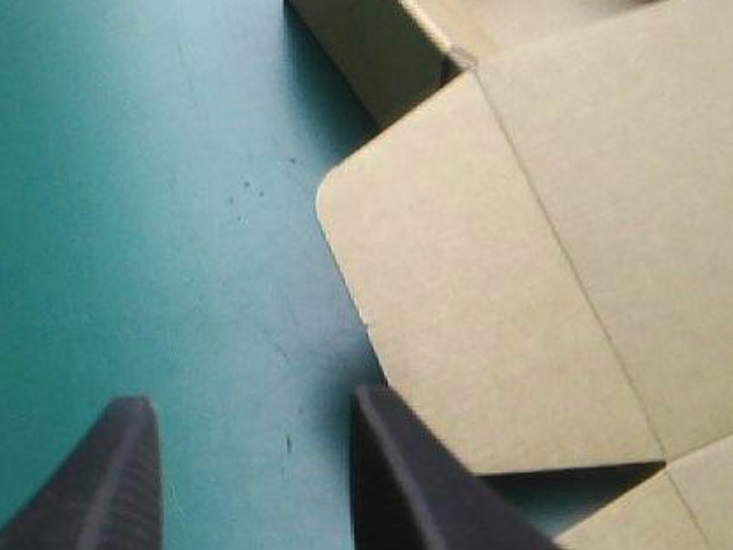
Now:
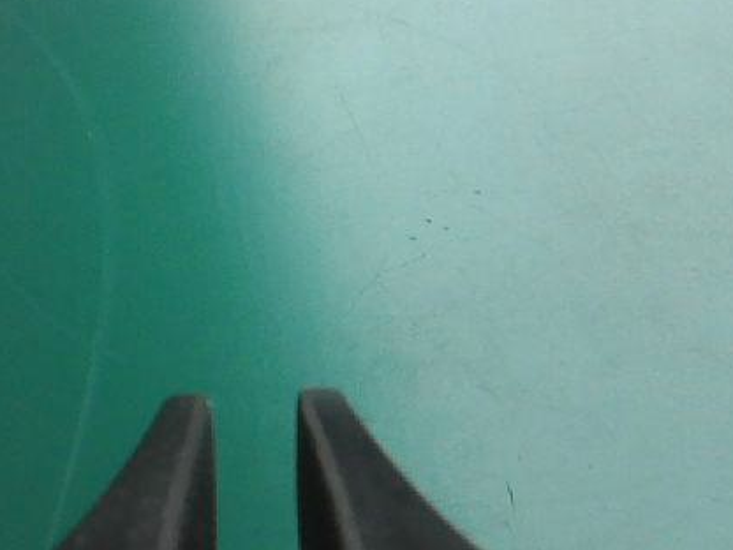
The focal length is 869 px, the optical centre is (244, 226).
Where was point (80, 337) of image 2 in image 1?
out of view
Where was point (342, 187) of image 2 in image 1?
[170, 140]
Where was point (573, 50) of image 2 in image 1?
hidden
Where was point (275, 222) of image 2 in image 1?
[102, 170]
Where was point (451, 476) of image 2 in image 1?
[241, 428]
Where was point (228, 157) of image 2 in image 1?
[59, 94]
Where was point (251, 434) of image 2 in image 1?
[64, 380]
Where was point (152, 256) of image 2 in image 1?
out of view
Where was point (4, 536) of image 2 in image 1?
out of view
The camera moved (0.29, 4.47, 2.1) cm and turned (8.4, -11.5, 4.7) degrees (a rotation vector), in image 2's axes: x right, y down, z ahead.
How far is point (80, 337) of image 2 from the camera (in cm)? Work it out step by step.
Same point in image 1: out of view, so can't triangulate
Estimated depth ≈ 44.4 cm
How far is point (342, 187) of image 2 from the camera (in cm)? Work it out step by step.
Same point in image 1: (170, 140)
Lens distortion: small
Without the rotation = (170, 140) rotated by (-8.4, 11.5, -4.7) degrees = (344, 267)
Parallax in y = 267 - 187 = 80 px
Pixels from centre = 267 - 226 = 41 px
Depth = (focal length * move down - pixels from centre * move ahead) / parallax = (869 * 4.47 - 41 * 2.1) / 80 = (3884.43 - 86.1) / 80 = 3798.33 / 80 = 47.5 cm
